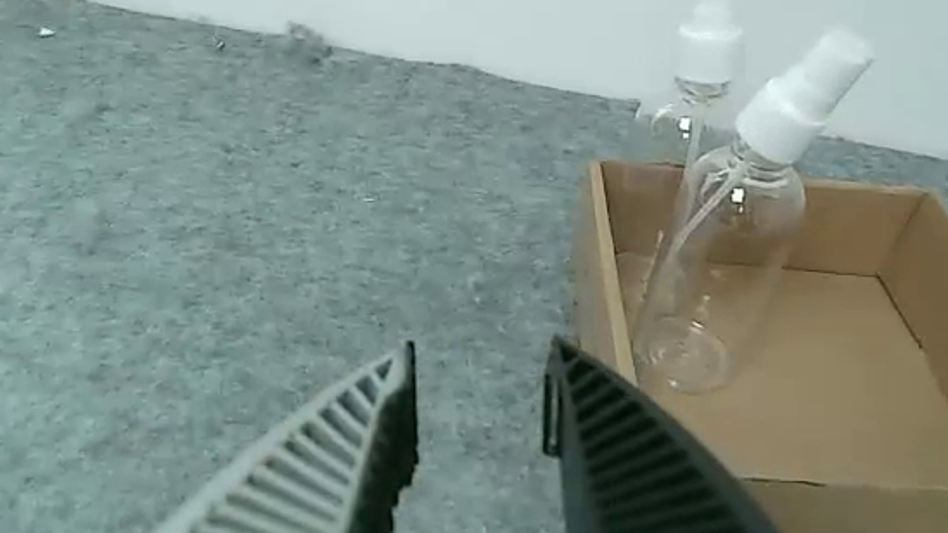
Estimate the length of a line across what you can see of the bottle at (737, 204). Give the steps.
Actual size ≈ 3.7 cm
Endpoints: (689, 184), (799, 230)
Size in the image = √((799 - 689)² + (230 - 184)²) = 119 px
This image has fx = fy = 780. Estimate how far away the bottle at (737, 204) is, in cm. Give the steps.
Distance = focal length · actual size / size in the image = 780 · 3.7 / 119 = 24.3 cm
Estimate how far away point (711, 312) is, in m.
0.27
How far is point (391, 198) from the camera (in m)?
0.33
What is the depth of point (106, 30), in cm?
41.0
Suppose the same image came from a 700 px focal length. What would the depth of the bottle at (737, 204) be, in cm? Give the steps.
Distance = focal length · actual size / size in the image = 700 · 3.7 / 119 = 21.8 cm
